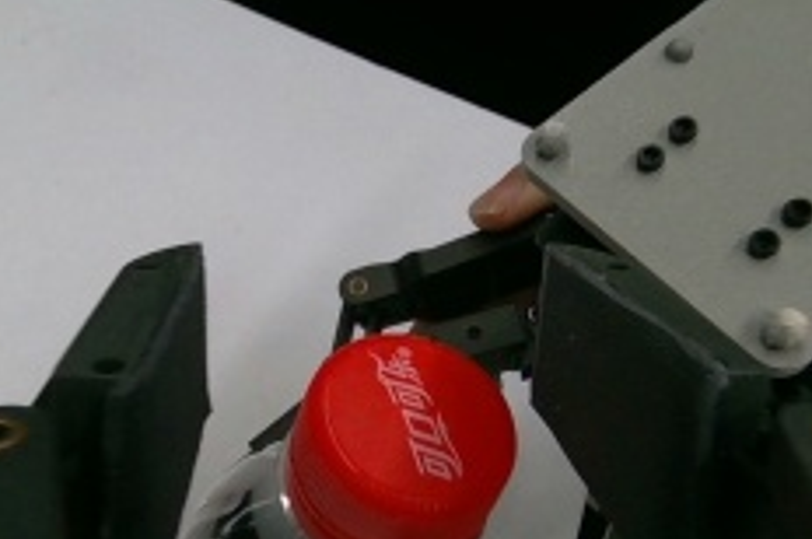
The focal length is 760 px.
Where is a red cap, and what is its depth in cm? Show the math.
Pixel: (400, 449)
Endpoints: (302, 409), (493, 504)
Size in pixels = sqrt((493 - 302)**2 + (504 - 409)**2) = 213 px
Real size ~ 2.9 cm
Depth = focal length * real size / size in pixels = 760 * 2.9 / 213 = 10.3 cm
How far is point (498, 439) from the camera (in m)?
0.095
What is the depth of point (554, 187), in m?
0.124
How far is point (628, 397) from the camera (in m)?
0.083
